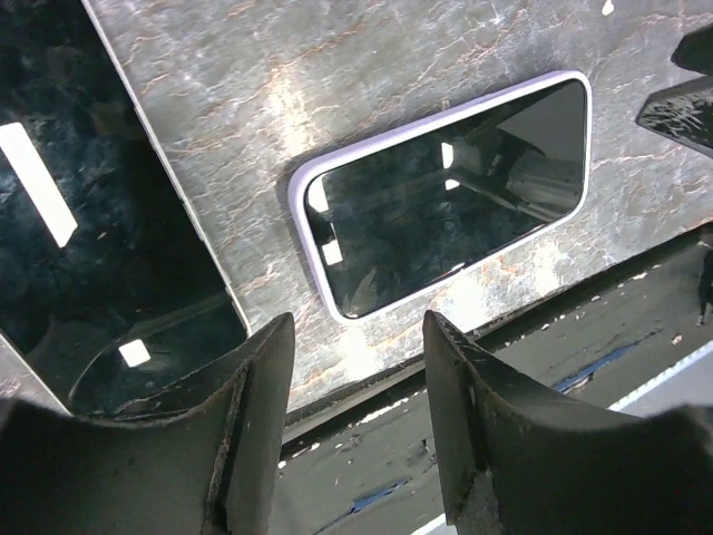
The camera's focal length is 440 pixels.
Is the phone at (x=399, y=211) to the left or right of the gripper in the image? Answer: right
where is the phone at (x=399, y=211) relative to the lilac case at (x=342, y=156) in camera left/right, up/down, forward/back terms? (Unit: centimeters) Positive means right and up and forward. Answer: +2.3, -1.8, +1.9
